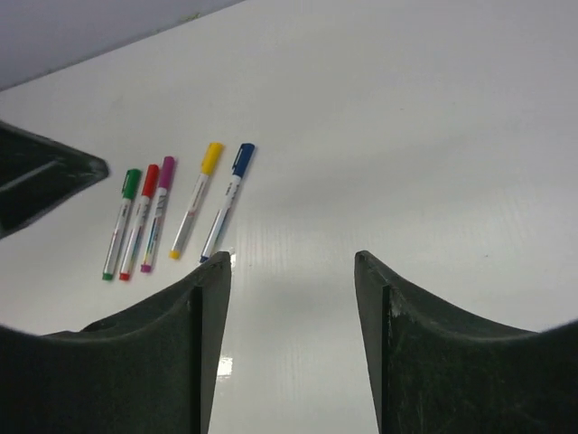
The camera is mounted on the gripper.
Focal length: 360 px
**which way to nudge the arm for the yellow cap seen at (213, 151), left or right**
Going by the photo, left.

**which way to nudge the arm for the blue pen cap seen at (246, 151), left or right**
Going by the photo, left.

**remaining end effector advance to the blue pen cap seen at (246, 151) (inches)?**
8.8 inches from the fingertips.

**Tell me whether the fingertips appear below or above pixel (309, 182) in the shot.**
In the shot, the fingertips are below pixel (309, 182).

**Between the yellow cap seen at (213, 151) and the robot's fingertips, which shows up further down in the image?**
In the image, the robot's fingertips appear further down.

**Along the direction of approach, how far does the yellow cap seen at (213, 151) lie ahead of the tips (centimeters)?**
The yellow cap seen at (213, 151): 23.6 centimeters.

